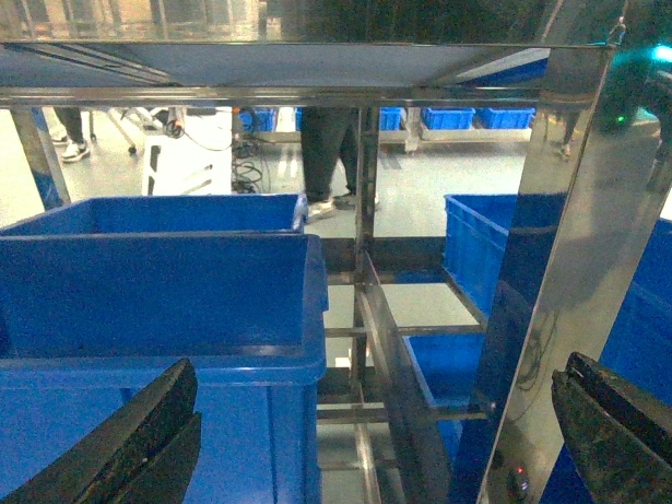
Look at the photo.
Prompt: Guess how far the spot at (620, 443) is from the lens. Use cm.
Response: About 8.0 cm from the camera.

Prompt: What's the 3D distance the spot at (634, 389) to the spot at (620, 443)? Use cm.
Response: It comes to 1.0 cm.

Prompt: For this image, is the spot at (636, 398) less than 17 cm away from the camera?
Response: Yes

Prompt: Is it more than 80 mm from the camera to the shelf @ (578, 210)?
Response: Yes

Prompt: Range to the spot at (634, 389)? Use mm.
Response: Estimated at 81 mm.

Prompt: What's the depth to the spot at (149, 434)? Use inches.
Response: The spot at (149, 434) sits about 3.0 in away.

